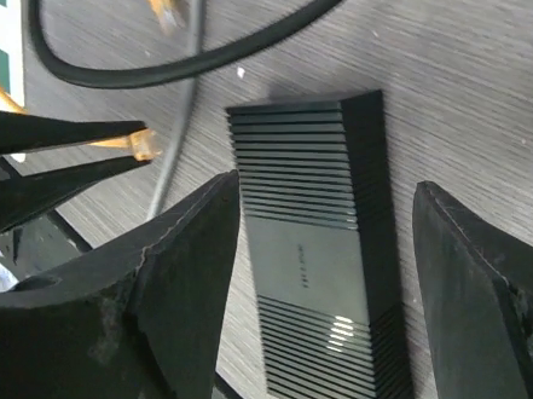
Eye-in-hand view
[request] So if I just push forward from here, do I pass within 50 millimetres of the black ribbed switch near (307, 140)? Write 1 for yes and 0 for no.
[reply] 1
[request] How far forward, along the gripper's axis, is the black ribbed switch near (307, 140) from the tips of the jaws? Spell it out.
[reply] forty-four millimetres
